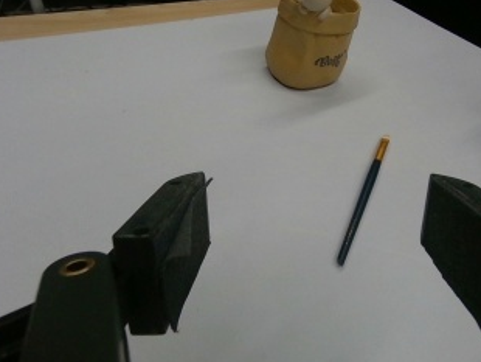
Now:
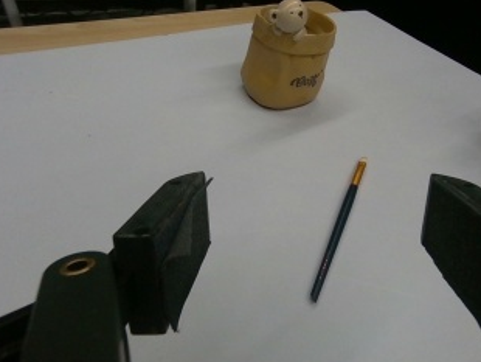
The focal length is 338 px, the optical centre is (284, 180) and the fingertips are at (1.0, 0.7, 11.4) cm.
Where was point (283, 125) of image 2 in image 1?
[306, 104]
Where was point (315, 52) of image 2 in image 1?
[339, 31]
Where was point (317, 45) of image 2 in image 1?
[341, 25]
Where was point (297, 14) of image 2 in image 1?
out of view
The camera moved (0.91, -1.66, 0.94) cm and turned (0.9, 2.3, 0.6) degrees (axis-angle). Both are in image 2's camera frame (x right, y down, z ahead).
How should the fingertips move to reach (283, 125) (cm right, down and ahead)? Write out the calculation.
Same point in image 1: (306, 104)
Lens distortion: small
Without the rotation = (306, 104) rotated by (-0.9, -2.3, -0.6) degrees = (292, 110)
Shift in y = 110 - 125 = -15 px
Pixels from centre = 110 - 180 = -70 px
Depth = (focal length * move down - pixels from centre * move ahead) / shift = (338 * (-1.66) - (-70) * 0.94) / (-15) = (-561.08 - (-65.8)) / (-15) = -495.28 / (-15) = 33.0 cm
Right of the camera = (x - centre x) * depth / focal length = (283 - 284) * 33.0 / 338 = -0.1 cm
Down from the camera = (y - centre y) * depth / focal length = (125 - 180) * 33.0 / 338 = -5.4 cm
Offset = (right, down, depth) - fingertips = (-0.1, -5.4, 33.0) - (1.0, 0.7, 11.4) = (-1.1, -6.1, 21.6) cm
Would the fingertips close on that exact spot? no
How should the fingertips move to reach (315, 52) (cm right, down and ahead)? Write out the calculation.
Same point in image 1: (339, 31)
Lens distortion: small
Without the rotation = (339, 31) rotated by (-0.9, -2.3, -0.6) degrees = (323, 38)
Shift in y = 38 - 52 = -14 px
Pixels from centre = 38 - 180 = -142 px
Depth = (focal length * move down - pixels from centre * move ahead) / shift = (338 * (-1.66) - (-142) * 0.94) / (-14) = (-561.08 - (-133.48)) / (-14) = -427.6 / (-14) = 30.5 cm
Right of the camera = (x - centre x) * depth / focal length = (315 - 284) * 30.5 / 338 = 2.8 cm
Down from the camera = (y - centre y) * depth / focal length = (52 - 180) * 30.5 / 338 = -11.6 cm
Offset = (right, down, depth) - fingertips = (2.8, -11.6, 30.5) - (1.0, 0.7, 11.4) = (1.8, -12.3, 19.1) cm
Would the fingertips close on that exact spot? no
